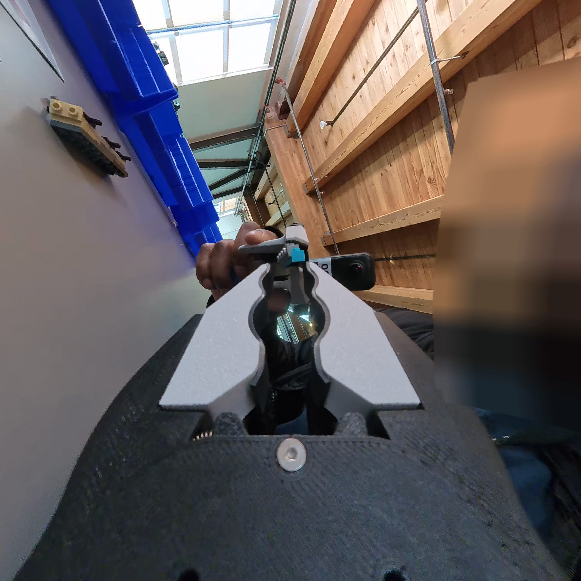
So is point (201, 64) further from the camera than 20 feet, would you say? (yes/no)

No

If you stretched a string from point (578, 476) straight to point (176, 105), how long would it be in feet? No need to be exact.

roughly 10 feet

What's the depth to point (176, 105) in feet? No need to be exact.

The camera is 7 feet from point (176, 105).

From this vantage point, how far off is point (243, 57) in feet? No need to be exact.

I'd estimate 12 feet.

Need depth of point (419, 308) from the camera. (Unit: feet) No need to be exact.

It's about 11 feet away.

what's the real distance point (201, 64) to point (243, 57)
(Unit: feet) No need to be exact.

Just about 2 feet.

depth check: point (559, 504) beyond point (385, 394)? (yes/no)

Yes

